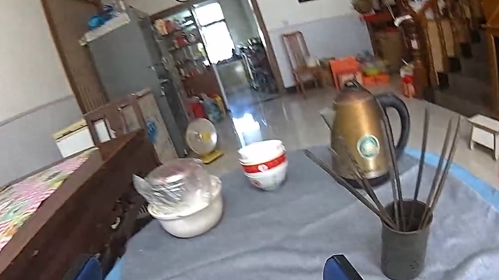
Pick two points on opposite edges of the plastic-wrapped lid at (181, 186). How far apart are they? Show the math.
Actual size ≈ 15.0 cm
Opposite edges: (147, 201), (210, 175)
Size in the image = √((210 − 147)² + (201 − 175)²) = 68 px
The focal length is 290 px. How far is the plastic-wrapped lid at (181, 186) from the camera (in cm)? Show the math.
Depth = focal length × actual size / size in the image = 290 × 15.0 / 68 = 64.0 cm
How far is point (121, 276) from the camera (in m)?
0.581
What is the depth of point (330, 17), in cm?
387.1
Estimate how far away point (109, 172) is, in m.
0.761
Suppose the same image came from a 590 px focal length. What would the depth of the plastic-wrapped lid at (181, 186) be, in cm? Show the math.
Depth = focal length × actual size / size in the image = 590 × 15.0 / 68 = 130.1 cm
